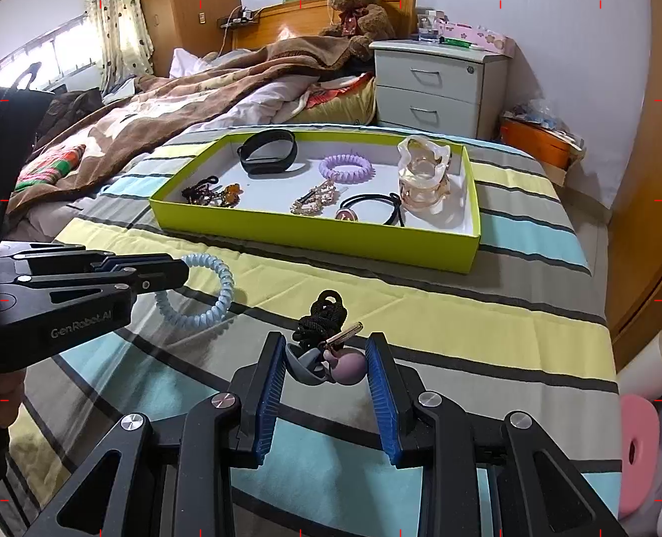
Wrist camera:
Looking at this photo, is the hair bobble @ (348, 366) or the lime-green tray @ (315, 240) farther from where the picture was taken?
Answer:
the lime-green tray
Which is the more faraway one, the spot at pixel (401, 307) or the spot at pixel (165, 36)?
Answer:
the spot at pixel (165, 36)
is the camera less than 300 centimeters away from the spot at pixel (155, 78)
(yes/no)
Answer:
yes
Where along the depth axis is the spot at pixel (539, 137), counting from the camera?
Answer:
85.7 centimeters
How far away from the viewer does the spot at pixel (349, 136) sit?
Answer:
30.4 centimeters
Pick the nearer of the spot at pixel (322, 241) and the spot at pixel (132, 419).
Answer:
the spot at pixel (132, 419)
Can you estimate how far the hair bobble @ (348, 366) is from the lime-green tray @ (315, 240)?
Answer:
12.0 centimeters
